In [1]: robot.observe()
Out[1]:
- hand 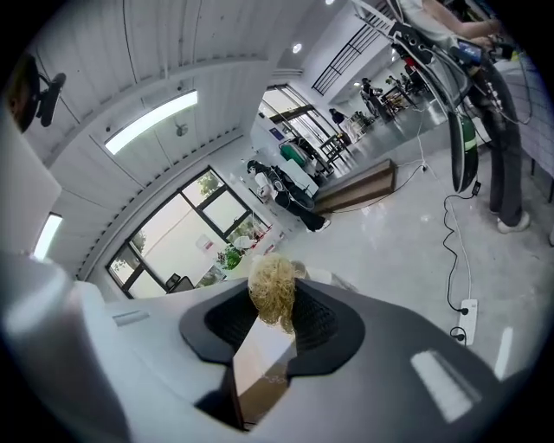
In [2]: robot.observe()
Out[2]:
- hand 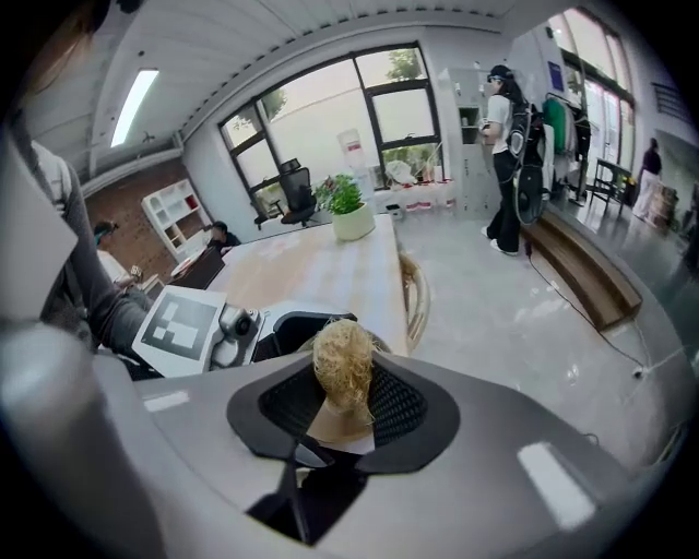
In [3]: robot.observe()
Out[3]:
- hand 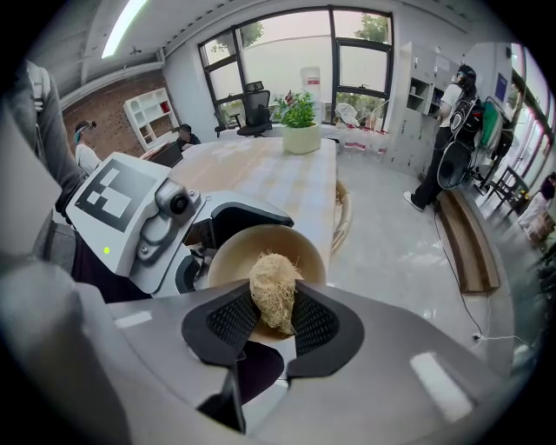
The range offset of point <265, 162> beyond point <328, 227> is 17 centimeters.
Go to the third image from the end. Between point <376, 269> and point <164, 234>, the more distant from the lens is point <164, 234>.
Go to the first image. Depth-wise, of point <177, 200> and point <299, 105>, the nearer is point <177, 200>.
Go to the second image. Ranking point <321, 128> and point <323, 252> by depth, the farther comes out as point <321, 128>.
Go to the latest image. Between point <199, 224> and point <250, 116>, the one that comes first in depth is point <199, 224>.
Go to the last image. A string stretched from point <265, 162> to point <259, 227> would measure 28 centimeters.
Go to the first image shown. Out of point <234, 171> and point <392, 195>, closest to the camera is point <392, 195>.
